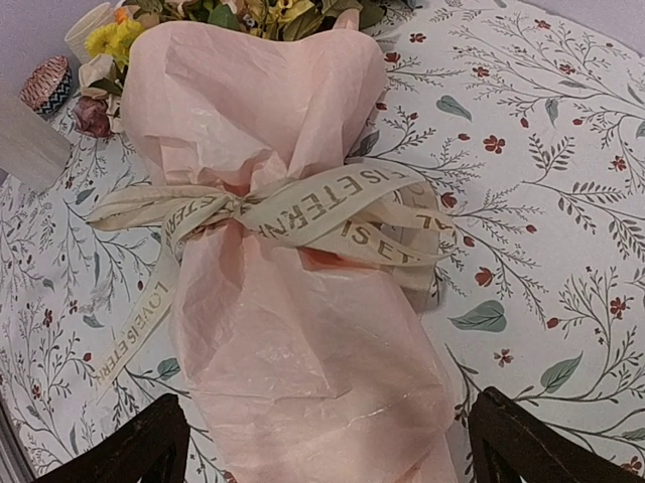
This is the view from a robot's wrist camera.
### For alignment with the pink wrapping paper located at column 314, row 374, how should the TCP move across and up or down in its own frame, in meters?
0.005 m to the left and 0.036 m down.

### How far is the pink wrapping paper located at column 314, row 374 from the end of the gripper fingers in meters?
Approx. 0.061 m.

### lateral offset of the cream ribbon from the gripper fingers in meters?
0.003 m to the right.

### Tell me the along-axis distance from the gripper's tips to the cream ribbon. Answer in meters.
Approx. 0.070 m.

